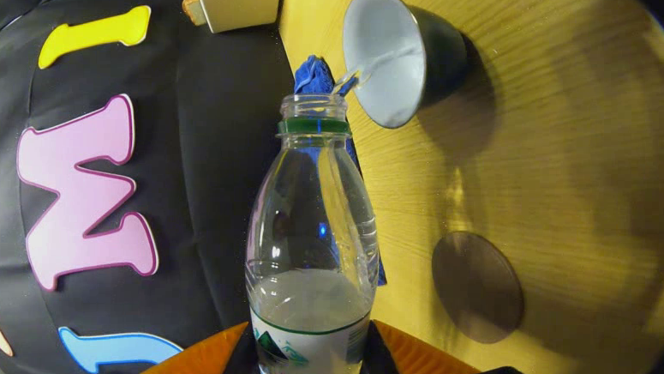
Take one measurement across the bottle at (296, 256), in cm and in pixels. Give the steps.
Actual size: about 5.3 cm
Endpoints: (246, 261), (377, 249)
Size in pixels = sqrt((377 - 246)^2 + (261 - 249)^2) = 132 px
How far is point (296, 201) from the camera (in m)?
0.100
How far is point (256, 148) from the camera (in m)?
0.527
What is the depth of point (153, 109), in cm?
46.6
